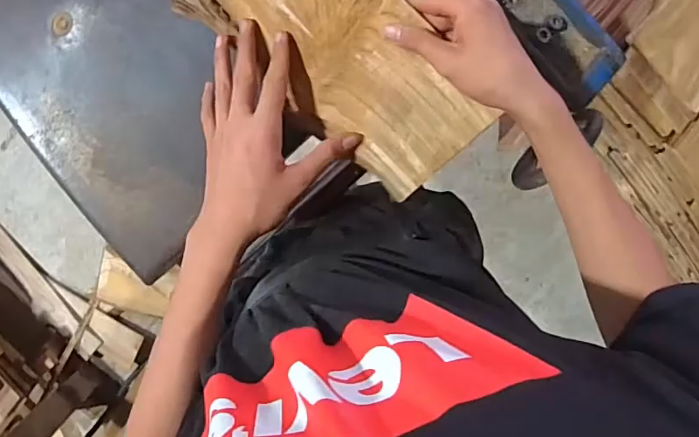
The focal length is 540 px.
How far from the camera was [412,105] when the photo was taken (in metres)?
0.453

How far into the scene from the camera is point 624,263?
37.9cm

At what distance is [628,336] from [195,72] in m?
0.455

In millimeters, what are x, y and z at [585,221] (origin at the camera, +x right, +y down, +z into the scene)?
(186, 4, 395)

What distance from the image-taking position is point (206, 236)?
428mm

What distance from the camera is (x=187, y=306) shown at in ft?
1.386

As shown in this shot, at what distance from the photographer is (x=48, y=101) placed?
0.507m

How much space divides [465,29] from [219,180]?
233 mm

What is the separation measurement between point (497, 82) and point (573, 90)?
6.43 inches

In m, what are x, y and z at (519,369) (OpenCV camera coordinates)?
(0.081, 0.072, 0.239)

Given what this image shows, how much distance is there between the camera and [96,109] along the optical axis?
515 millimetres

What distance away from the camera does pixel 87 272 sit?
1.380 metres

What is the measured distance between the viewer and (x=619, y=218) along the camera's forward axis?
0.378 m

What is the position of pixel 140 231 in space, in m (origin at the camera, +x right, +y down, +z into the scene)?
(-0.217, 0.015, 0.532)

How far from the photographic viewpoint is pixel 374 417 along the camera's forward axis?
0.233 m
